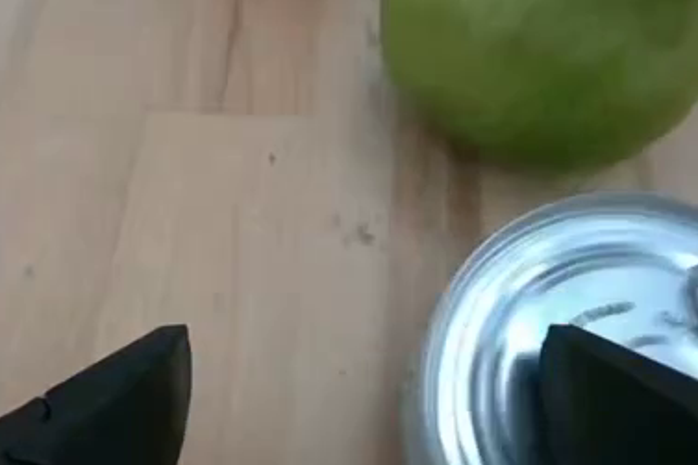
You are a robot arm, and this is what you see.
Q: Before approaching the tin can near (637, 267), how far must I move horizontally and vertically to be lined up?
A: 54 millimeters to the right, 11 millimeters up
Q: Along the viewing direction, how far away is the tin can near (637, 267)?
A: about 116 millimeters
